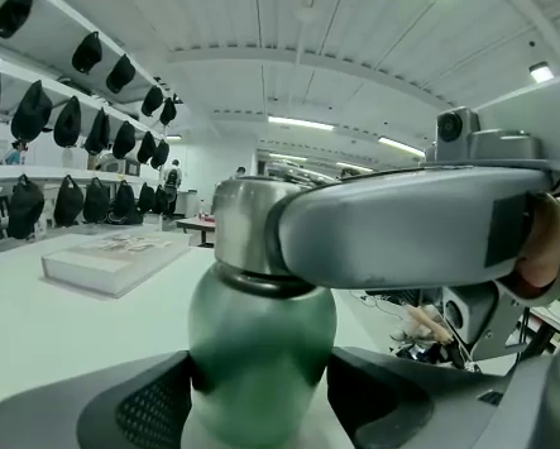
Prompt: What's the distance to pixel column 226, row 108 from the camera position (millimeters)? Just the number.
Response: 3825

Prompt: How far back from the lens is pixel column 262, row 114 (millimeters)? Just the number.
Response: 4038

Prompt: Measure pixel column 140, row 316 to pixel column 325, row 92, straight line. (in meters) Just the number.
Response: 3.753

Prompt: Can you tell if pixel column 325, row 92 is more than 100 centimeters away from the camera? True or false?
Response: True

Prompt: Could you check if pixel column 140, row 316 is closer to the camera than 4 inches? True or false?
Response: False

